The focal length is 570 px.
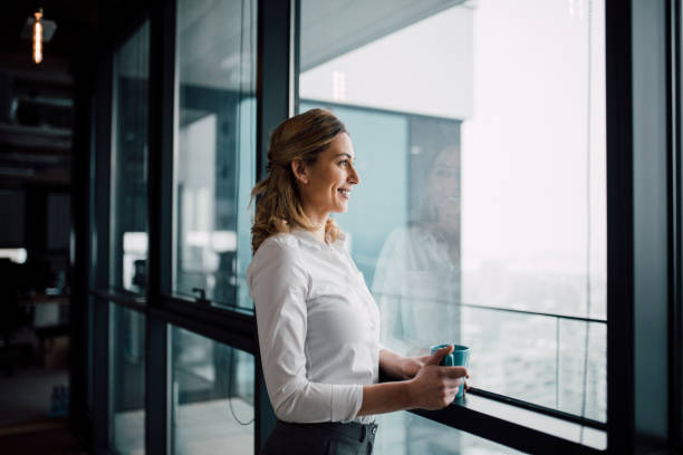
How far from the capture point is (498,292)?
2535mm

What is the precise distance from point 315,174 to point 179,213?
1.77 meters

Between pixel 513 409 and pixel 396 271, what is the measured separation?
34.7 inches

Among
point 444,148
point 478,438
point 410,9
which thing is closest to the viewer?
point 478,438

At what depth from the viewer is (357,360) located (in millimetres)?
1208

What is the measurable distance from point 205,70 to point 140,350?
1737 mm

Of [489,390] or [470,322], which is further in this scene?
[470,322]

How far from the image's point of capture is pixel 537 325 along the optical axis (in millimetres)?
3152

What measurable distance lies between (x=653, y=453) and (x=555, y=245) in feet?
3.58

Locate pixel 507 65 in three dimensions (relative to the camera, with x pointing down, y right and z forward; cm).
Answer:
(-59, 61, 209)

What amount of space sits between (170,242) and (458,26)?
5.57 feet

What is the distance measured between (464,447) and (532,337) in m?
1.56

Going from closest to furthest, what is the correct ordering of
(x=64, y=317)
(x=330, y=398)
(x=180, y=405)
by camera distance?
(x=330, y=398)
(x=180, y=405)
(x=64, y=317)

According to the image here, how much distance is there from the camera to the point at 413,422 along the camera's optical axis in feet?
5.33

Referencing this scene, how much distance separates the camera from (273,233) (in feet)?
4.15

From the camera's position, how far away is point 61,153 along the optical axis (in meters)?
7.94

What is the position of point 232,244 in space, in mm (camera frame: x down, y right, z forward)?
(76, -479, 2514)

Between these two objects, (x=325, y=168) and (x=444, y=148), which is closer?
(x=325, y=168)

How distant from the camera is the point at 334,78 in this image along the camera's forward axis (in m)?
2.30

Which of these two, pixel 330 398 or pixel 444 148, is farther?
pixel 444 148

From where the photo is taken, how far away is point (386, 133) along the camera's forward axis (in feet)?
7.24

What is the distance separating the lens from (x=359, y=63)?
237cm

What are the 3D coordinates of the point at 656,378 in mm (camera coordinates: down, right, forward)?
(245, 511, 927)
